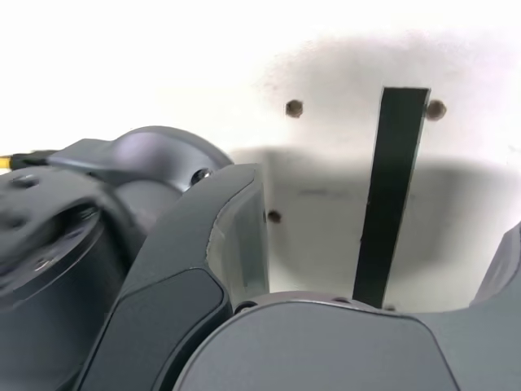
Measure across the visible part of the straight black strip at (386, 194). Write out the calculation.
Real span ≈ 2.0 cm
Edges: (369, 191), (406, 199)
Span in pixels = √((406 − 369)² + (199 − 191)²) = 38 px
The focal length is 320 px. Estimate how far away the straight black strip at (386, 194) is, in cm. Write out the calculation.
Distance = focal length × real span ÷ span in pixels = 320 × 2.0 ÷ 38 = 16.8 cm
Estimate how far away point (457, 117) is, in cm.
14.4
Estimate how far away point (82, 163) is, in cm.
17.0
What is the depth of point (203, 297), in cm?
6.8
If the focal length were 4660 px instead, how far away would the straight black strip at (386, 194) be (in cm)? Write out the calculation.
Distance = focal length × real span ÷ span in pixels = 4660 × 2.0 ÷ 38 = 245.3 cm
